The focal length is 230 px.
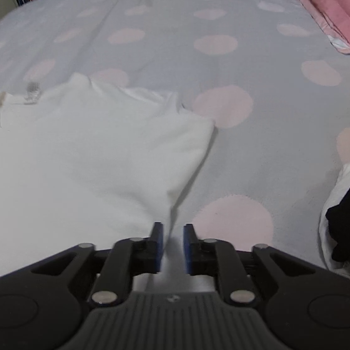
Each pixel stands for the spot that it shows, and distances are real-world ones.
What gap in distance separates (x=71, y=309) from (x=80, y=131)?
238 mm

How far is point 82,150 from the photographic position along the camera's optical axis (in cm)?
24.0

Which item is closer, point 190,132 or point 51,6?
point 190,132

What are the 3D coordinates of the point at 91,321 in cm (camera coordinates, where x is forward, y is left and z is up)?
(4.6, 2.0, -3.5)

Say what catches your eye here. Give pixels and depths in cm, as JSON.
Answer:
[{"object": "dotted grey bedspread", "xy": [178, 25], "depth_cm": 38.3}]

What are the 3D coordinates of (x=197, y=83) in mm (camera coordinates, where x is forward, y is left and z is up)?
(280, -27, 113)

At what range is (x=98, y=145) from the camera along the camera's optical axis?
0.24m

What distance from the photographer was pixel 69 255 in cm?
8.0

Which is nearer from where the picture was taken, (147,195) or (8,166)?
(147,195)

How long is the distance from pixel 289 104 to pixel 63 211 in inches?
10.70

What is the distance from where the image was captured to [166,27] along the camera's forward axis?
0.38m

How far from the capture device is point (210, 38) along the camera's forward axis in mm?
343

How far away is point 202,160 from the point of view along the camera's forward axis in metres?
0.22

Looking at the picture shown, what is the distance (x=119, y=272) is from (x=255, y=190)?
0.16 meters

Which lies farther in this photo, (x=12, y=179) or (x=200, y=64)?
(x=200, y=64)

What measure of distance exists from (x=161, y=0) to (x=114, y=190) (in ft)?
1.74

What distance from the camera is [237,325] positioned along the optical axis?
0.150 feet

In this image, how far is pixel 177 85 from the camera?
0.28 m
